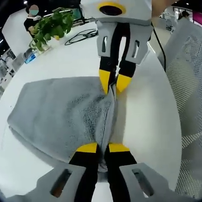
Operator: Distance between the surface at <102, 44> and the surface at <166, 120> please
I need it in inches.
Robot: 6.6
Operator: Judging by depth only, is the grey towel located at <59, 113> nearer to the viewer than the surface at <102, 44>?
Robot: No
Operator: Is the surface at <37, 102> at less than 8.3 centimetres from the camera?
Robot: No
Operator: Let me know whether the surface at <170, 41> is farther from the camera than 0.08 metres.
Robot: Yes
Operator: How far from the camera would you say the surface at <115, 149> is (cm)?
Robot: 8.6
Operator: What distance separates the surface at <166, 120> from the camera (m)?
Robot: 0.120
